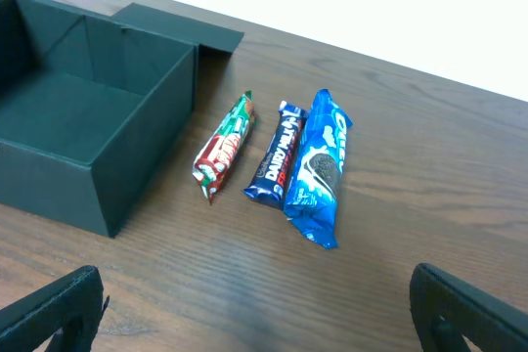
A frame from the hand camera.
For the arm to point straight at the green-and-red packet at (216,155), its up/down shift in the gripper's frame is 0.03m down.
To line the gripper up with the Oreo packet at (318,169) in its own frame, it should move 0.06m right and 0.04m down.
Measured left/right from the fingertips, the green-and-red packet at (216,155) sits 0.03m left.
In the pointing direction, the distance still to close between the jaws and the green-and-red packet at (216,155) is 0.19m.
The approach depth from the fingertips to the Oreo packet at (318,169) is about 0.18m.
